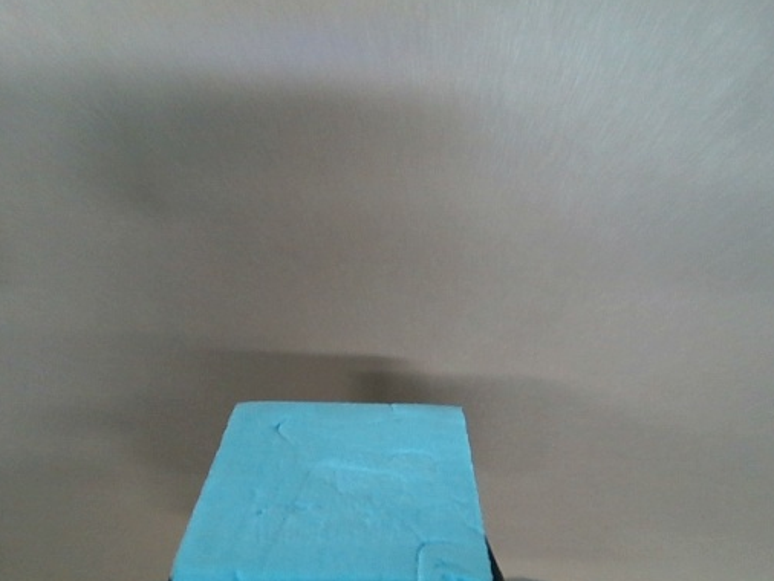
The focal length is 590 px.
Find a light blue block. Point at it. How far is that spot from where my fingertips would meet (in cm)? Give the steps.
Where the fingertips would meet: pixel (345, 542), depth ≈ 16.4 cm
Light blue block: pixel (331, 568), depth ≈ 11.1 cm
Forward = object depth - fingertip depth = 11.1 - 16.4 = -5.3 cm
Right of the fingertips ≈ 0.1 cm
Down from the fingertips ≈ -1.4 cm
Total distance = √(forward² + right² + down²) = √((-5.3)² + 0.1² + (-1.4)²) = 5.5 cm
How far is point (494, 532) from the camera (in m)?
0.22
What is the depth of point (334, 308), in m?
0.20
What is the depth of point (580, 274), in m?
0.19
